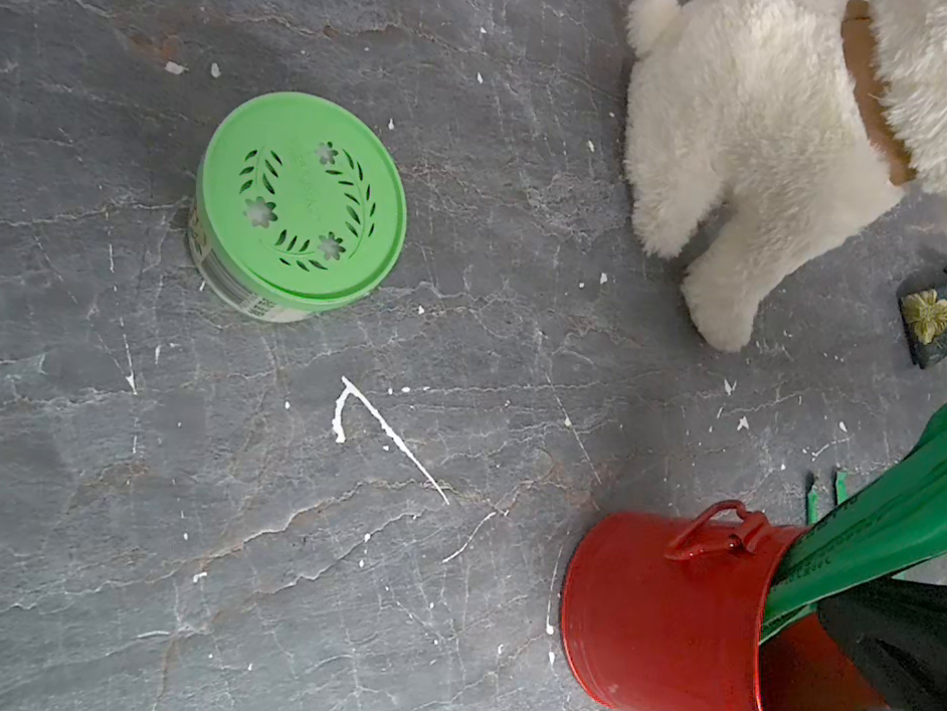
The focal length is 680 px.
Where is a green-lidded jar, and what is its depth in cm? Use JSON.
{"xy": [301, 203], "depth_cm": 22.2}
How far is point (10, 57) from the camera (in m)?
0.22
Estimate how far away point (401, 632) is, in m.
0.28
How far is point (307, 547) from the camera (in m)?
0.26
